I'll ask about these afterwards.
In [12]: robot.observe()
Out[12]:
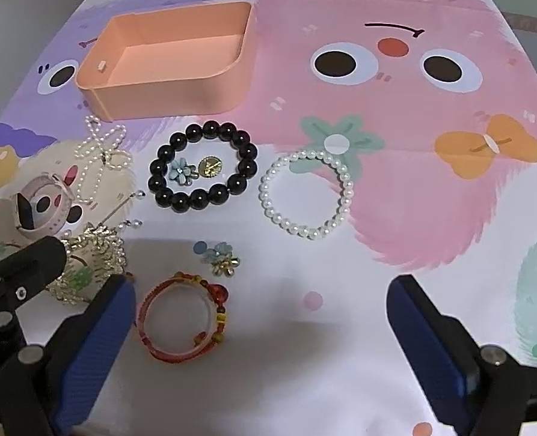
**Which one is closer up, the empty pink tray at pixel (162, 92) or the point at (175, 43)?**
empty pink tray at pixel (162, 92)

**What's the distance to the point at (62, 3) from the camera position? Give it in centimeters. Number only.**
97.5

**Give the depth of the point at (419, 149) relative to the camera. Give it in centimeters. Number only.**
28.0

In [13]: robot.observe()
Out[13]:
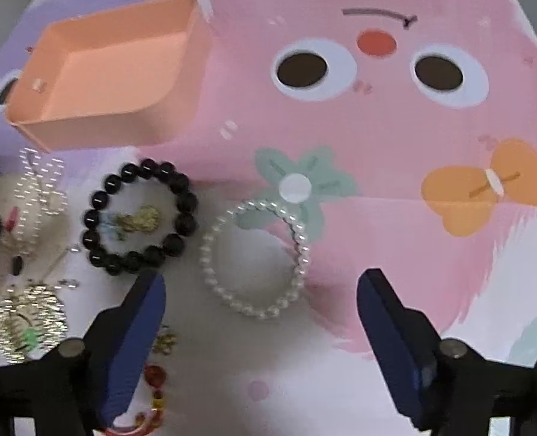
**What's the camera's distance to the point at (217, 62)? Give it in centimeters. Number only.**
29.1

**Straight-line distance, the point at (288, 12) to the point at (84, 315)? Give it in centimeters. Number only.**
30.9

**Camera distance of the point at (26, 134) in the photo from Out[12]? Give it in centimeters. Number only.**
35.8

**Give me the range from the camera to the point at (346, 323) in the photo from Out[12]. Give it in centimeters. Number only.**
22.7

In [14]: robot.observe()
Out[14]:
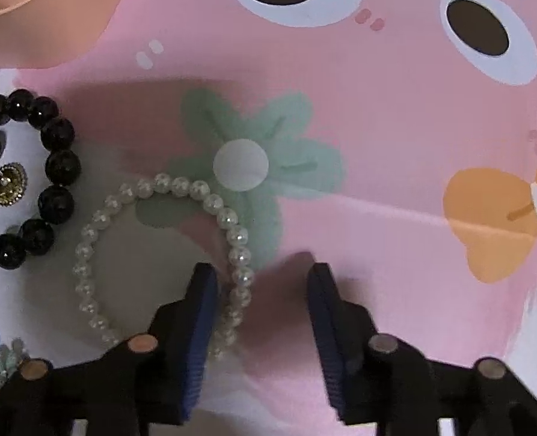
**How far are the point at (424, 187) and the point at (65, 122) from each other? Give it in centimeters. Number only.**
15.0

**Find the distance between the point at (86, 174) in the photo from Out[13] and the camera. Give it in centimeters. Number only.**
27.4

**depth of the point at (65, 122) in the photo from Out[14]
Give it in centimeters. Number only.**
13.2

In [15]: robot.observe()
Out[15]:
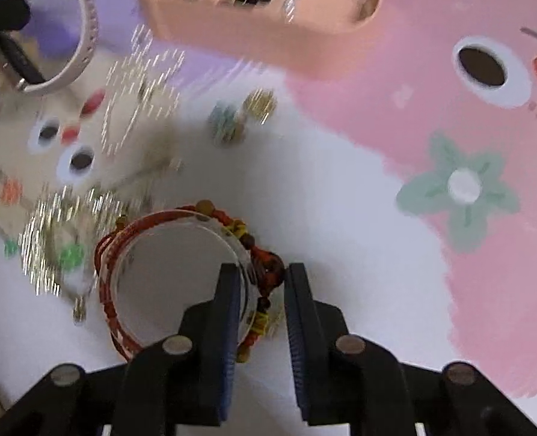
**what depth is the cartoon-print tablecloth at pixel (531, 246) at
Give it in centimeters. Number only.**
17.5

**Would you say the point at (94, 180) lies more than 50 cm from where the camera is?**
Nope.

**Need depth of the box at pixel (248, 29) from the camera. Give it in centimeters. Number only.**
20.1

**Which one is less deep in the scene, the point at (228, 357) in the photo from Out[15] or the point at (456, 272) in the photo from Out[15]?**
point at (228, 357) in the photo from Out[15]

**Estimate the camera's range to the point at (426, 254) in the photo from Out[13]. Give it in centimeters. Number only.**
21.1

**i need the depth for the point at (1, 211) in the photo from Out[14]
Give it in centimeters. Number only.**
13.4

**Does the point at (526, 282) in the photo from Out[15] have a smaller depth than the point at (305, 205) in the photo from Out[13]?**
Yep.

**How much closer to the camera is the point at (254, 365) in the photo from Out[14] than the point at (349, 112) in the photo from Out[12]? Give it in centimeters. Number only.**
18.0

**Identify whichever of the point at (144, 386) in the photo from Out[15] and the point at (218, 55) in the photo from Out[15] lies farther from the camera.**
point at (218, 55) in the photo from Out[15]

